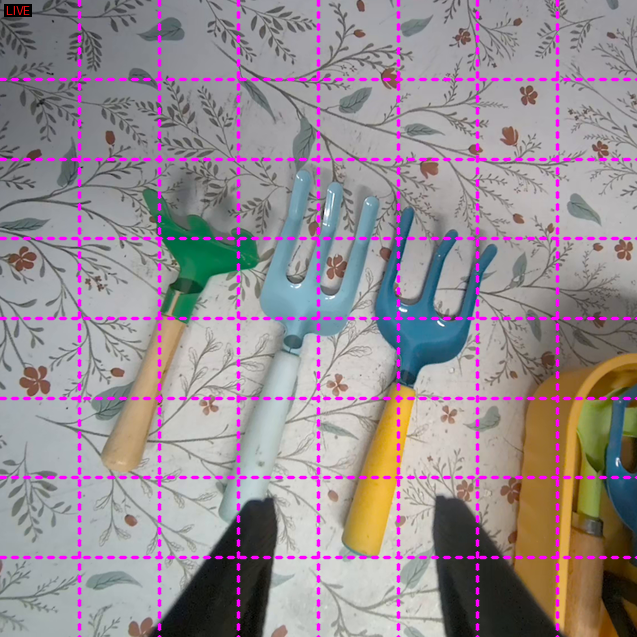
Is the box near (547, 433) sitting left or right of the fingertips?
Right
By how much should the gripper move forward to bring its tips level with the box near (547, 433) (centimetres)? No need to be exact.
12 cm
